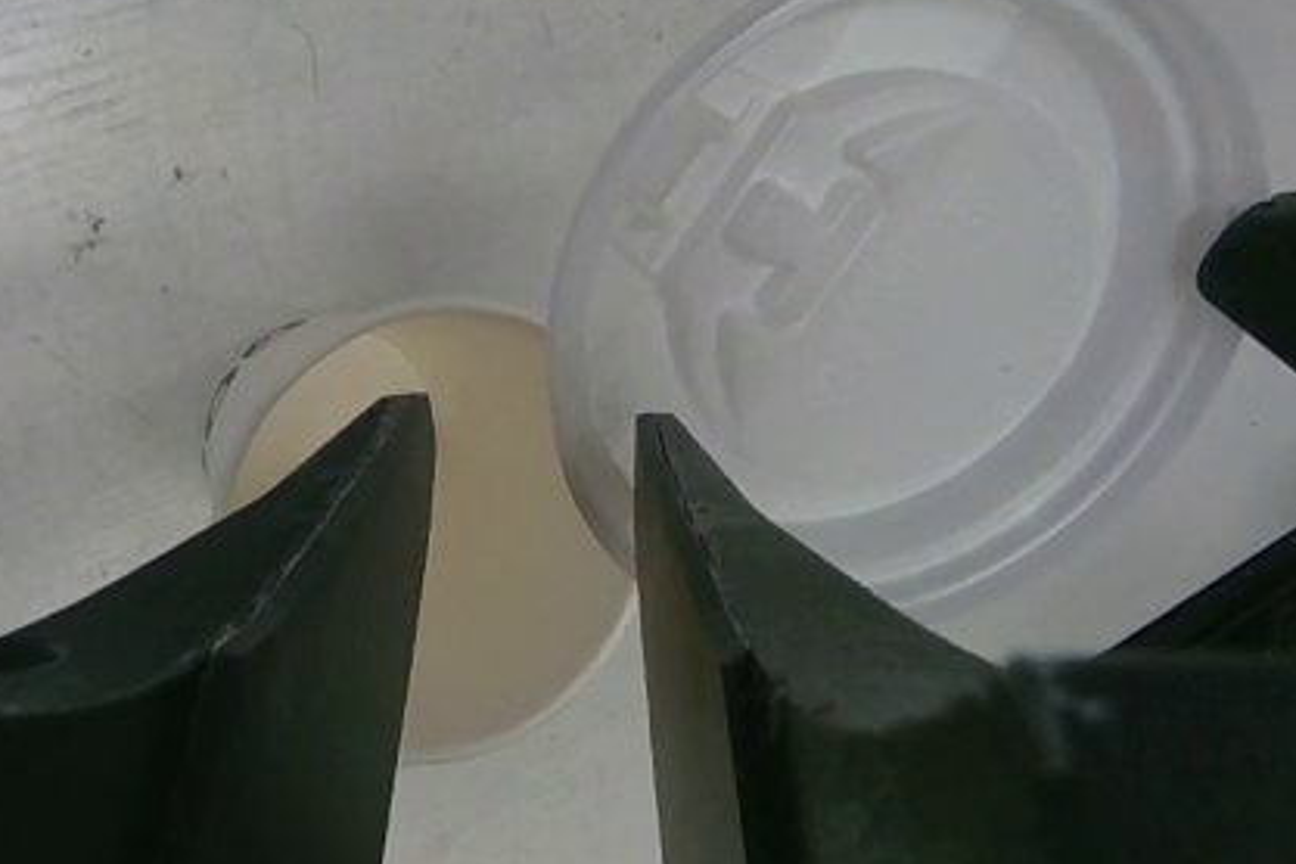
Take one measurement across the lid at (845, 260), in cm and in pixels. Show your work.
True span ≈ 8.4 cm
Endpoints: (571, 223), (1209, 311)
Span in pixels = √((1209 − 571)² + (311 − 223)²) = 644 px
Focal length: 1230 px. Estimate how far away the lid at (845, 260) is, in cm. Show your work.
Depth = focal length × true span / span in pixels = 1230 × 8.4 / 644 = 16.0 cm
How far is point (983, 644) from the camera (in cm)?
43.0
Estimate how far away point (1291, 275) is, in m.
0.142
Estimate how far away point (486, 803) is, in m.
0.358
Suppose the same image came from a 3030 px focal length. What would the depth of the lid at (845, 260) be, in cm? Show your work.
Depth = focal length × true span / span in pixels = 3030 × 8.4 / 644 = 39.5 cm
